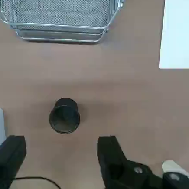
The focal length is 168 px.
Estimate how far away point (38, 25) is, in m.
0.383
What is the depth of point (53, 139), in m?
0.603
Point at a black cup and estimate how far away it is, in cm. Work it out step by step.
Pixel: (64, 116)
Edges: (64, 97), (64, 133)
Size in pixels = 133 − 97 = 36 px
True size ≈ 11.8 cm
Distance from the camera = focal length × true size ÷ size in pixels = 168 × 11.8 ÷ 36 = 55.1 cm
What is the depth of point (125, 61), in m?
0.550
